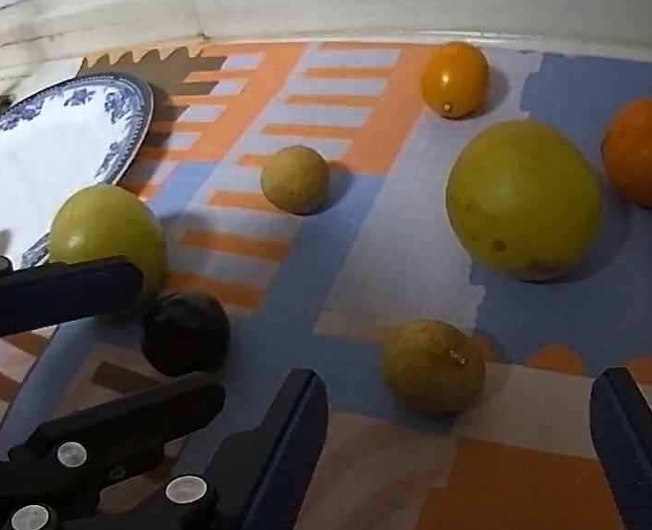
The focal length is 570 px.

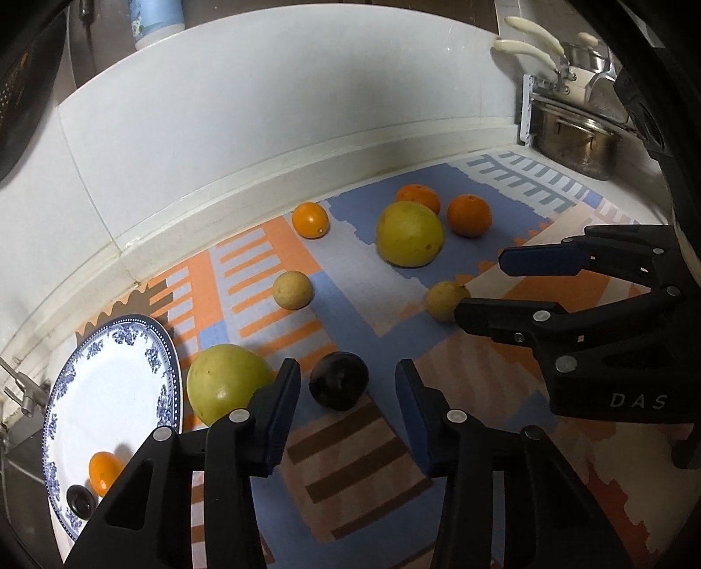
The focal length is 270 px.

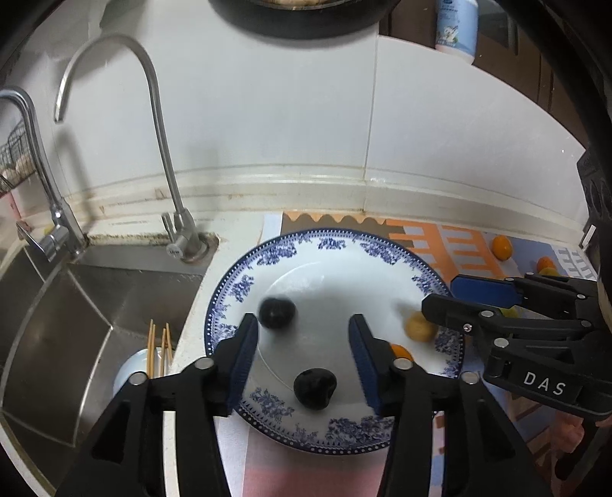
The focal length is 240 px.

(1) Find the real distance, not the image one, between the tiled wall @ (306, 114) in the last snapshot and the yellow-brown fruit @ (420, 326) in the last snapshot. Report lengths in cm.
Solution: Approximately 25.7 cm
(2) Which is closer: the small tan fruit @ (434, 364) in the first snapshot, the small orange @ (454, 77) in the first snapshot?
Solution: The small tan fruit
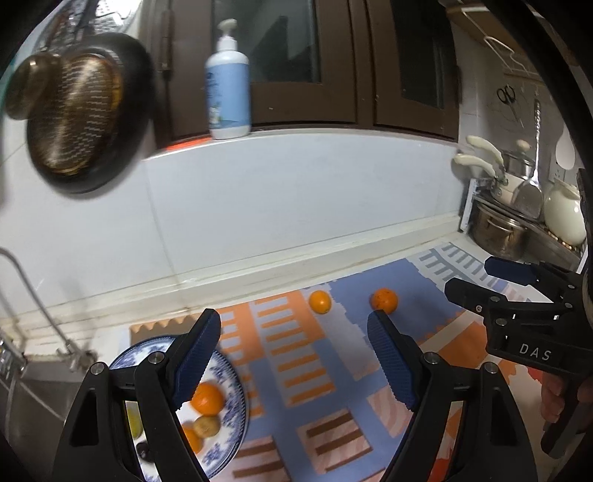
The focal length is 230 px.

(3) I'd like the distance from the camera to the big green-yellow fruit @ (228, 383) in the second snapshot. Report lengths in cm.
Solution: Approximately 11.0 cm
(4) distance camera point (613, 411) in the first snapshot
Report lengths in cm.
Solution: Approximately 9.1 cm
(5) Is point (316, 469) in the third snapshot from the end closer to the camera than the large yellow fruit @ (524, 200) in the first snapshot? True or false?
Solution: True
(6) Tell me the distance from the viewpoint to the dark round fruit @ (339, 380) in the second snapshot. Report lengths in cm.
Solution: Approximately 12.1 cm
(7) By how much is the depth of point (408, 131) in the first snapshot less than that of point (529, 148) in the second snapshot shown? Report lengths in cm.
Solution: 16.0 cm
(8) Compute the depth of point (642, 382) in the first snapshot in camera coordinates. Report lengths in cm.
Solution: Approximately 14.3 cm
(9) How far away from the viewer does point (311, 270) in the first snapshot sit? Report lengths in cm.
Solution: Approximately 20.7 cm
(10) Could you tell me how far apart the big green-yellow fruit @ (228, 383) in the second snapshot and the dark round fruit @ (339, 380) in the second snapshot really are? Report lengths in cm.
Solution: Approximately 5.2 cm
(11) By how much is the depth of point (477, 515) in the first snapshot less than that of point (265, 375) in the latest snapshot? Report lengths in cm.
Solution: 11.6 cm
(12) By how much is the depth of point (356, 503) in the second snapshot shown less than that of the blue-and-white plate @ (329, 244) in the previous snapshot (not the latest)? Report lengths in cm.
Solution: 15.2 cm
